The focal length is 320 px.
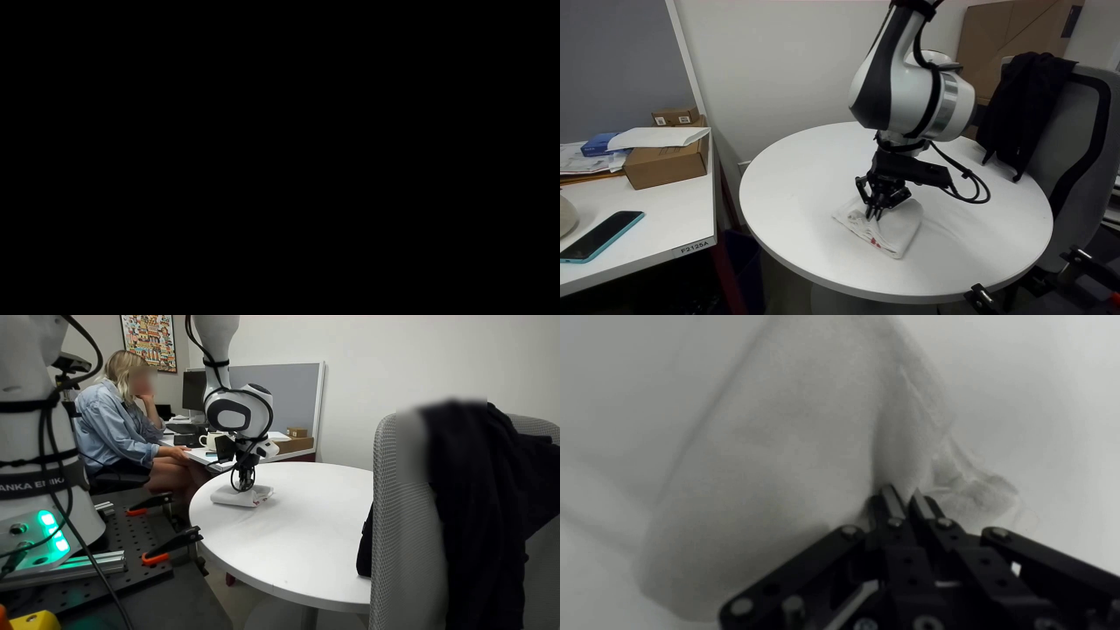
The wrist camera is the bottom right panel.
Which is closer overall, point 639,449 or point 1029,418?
point 639,449

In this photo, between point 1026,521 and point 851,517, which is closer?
point 851,517

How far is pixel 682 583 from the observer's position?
0.549 ft

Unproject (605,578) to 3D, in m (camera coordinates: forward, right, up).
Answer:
(0.153, -0.112, -0.050)

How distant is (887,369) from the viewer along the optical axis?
0.159 metres

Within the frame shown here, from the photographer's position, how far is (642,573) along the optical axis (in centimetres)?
16.5

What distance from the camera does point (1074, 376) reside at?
0.190m

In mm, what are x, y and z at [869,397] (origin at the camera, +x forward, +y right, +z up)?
(161, 14, 38)

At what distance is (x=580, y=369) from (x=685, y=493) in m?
0.066

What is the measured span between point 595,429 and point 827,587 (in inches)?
4.72

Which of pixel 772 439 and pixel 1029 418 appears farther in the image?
pixel 1029 418

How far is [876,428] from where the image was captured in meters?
0.165

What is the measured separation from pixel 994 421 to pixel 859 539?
0.391ft

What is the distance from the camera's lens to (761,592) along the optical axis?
8.8 centimetres

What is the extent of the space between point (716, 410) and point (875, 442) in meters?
0.079

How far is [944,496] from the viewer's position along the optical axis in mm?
181

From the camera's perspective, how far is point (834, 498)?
0.557 feet

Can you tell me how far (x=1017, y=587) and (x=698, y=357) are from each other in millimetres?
149

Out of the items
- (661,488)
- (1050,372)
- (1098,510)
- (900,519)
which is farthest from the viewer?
(1098,510)

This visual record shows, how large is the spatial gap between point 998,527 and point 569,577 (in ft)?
0.625

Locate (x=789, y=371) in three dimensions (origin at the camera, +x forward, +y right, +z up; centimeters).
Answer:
(15.2, -2.5, 4.8)

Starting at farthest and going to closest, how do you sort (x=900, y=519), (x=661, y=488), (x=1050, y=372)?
(x=1050, y=372) > (x=661, y=488) > (x=900, y=519)

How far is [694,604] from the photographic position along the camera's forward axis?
0.174m
